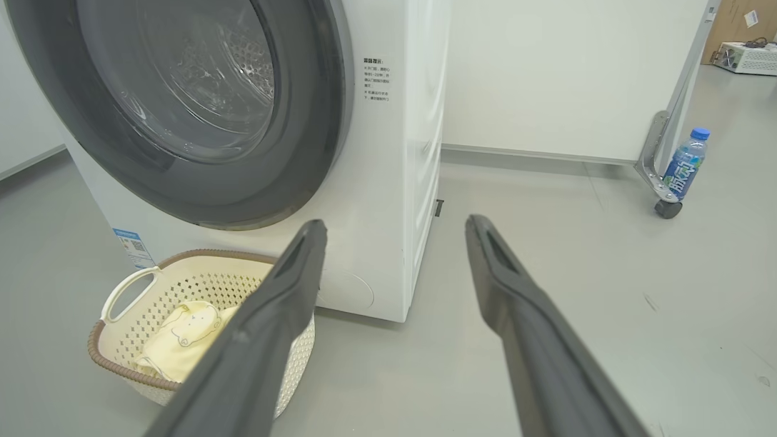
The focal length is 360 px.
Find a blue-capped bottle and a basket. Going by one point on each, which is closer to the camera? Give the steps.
Blue-capped bottle: at (688, 156), depth ≈ 90.2 cm
Basket: at (216, 277), depth ≈ 60.8 cm
Comparison: 60.8 < 90.2
Answer: basket
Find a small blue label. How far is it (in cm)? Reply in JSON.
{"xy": [133, 245], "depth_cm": 66.7}
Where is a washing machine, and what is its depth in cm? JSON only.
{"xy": [235, 45], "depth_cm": 46.1}
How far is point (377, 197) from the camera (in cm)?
46.9
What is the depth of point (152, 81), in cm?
50.8
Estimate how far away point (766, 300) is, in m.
0.657
